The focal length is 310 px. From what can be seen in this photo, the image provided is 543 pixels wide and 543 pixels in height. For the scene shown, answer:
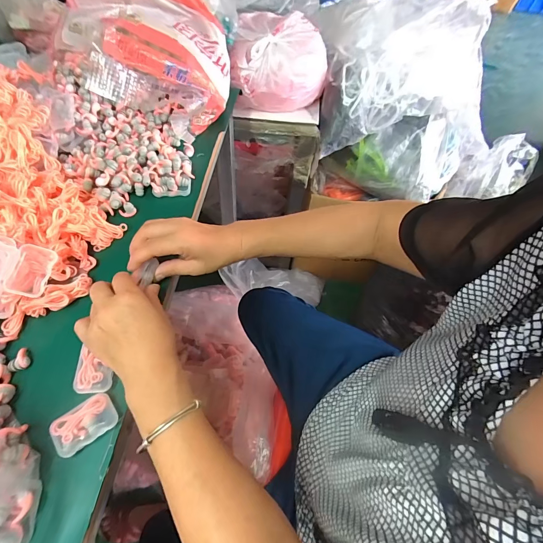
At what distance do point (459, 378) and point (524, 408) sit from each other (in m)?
0.06

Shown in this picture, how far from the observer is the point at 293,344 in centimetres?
52.1

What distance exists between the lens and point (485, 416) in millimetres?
202

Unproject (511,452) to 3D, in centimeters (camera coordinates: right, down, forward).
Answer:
(13.0, 9.9, 17.9)

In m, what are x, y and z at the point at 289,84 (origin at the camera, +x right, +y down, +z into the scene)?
(0.032, -0.372, 0.635)

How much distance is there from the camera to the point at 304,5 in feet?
2.68

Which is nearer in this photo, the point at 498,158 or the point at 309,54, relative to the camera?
the point at 309,54

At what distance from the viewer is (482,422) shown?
20.1cm

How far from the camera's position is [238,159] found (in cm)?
83.7

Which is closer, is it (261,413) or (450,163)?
(261,413)

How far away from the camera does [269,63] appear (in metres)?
0.63

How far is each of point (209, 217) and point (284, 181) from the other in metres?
0.39

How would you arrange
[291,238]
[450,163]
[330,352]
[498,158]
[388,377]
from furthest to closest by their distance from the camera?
[498,158], [450,163], [330,352], [291,238], [388,377]

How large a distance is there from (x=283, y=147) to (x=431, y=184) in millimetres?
444

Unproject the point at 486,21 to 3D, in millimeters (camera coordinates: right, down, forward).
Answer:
(598, -701, 938)

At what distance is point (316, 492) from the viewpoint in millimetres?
320

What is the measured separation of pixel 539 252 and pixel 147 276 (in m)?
0.35

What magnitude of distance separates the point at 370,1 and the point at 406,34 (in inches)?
4.95

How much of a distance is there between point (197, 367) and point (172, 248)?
52.7 cm

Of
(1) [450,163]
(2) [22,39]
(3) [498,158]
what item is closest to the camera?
(2) [22,39]

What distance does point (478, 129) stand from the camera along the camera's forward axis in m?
0.92

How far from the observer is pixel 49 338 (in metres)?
0.33
